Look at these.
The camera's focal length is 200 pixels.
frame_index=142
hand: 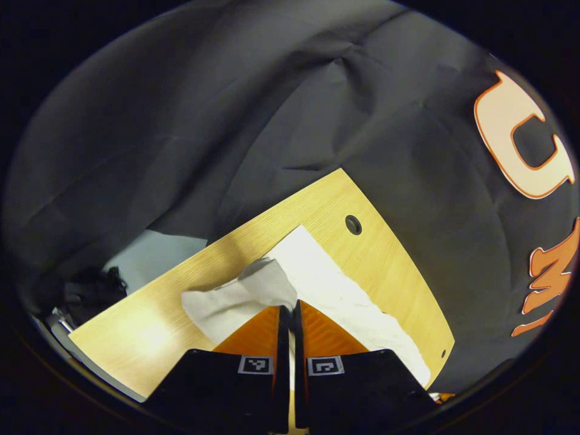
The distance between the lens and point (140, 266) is 622 millimetres.
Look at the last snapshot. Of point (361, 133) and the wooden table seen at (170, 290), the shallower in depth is the wooden table seen at (170, 290).
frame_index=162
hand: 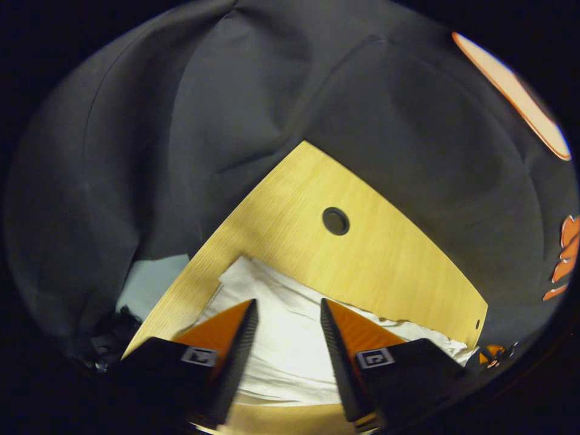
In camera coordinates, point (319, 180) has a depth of 366 millimetres.
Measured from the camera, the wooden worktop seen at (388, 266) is 331 millimetres away.
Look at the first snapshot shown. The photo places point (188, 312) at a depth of 181 millimetres.
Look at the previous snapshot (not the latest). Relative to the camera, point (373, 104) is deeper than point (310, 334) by 249 millimetres.
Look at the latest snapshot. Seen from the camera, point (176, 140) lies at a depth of 253 millimetres.
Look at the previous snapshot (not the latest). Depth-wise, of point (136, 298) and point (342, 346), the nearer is point (342, 346).
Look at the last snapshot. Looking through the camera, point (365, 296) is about 285 millimetres away.
